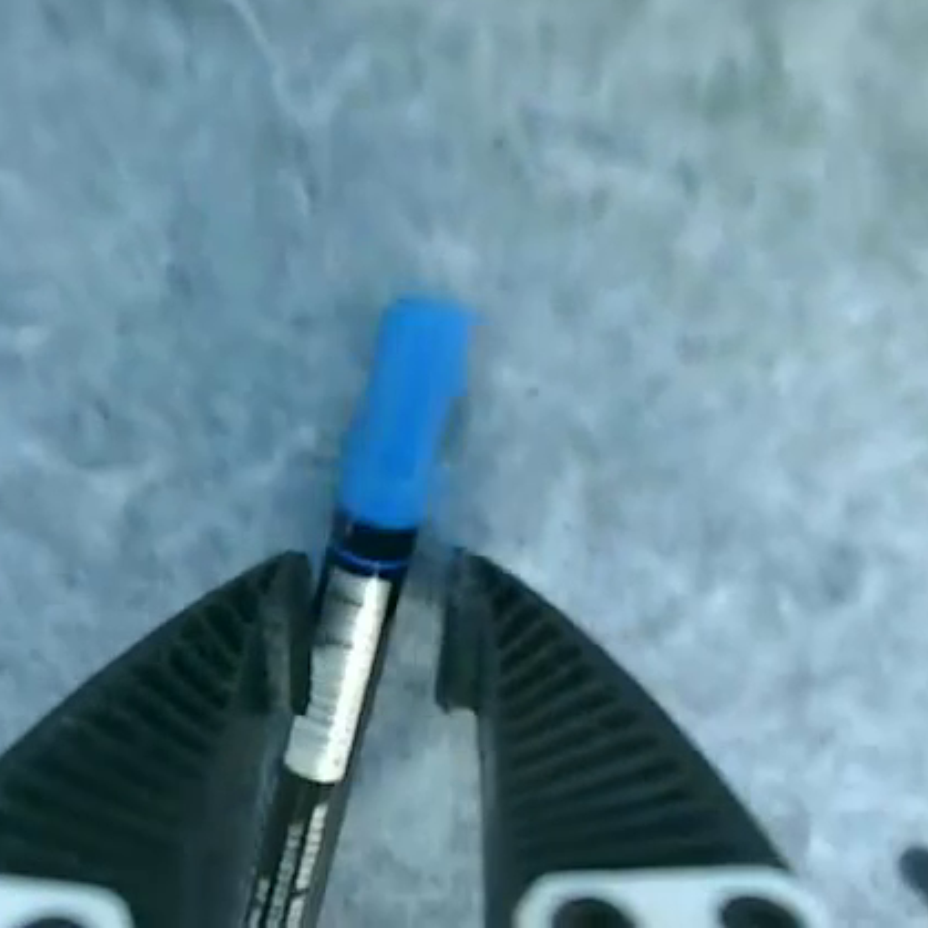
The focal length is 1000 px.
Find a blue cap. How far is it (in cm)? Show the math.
Pixel: (421, 346)
Endpoints: (372, 522), (439, 300)
Apparent span = √((439 - 372)² + (522 - 300)²) = 232 px
Actual span ≈ 2.8 cm
Depth = focal length · actual span / apparent span = 1000 · 2.8 / 232 = 12.1 cm
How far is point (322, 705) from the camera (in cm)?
12.1
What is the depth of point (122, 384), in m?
0.122
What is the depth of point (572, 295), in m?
0.116
